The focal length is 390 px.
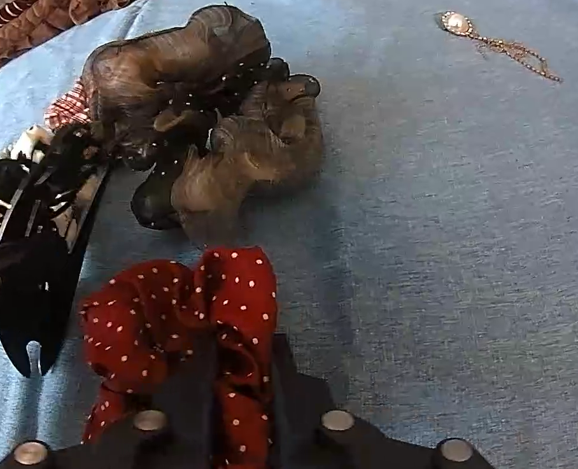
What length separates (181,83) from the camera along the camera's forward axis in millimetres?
141

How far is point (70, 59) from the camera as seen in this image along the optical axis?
11.47 inches

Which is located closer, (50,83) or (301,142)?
(301,142)

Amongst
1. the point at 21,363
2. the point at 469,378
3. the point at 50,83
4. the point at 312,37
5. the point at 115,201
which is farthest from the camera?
the point at 50,83

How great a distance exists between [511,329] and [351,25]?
195 mm

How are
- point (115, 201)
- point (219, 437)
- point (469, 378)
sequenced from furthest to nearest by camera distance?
point (115, 201), point (469, 378), point (219, 437)

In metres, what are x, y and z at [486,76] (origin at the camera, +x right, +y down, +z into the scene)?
(0.106, -0.082, 0.175)

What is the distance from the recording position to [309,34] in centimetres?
22.1

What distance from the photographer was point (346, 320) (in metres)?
0.129

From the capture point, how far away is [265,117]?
14.6 centimetres

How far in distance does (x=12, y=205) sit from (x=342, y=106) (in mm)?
158

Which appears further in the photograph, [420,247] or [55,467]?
[420,247]

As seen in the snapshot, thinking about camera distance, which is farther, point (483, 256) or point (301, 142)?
point (301, 142)

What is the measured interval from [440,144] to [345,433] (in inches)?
5.11

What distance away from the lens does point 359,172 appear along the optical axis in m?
0.160

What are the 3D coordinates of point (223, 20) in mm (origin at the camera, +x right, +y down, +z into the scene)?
(-25, -88, 141)

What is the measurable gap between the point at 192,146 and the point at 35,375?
0.124m

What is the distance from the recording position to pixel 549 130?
15.2cm

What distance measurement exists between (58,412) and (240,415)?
0.097 metres

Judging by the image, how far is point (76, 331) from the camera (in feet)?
0.487

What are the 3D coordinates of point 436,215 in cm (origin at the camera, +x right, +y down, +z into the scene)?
(5.7, -0.7, 14.3)

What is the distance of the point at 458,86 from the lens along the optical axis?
17.5 cm

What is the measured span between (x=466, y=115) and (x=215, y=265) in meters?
0.134
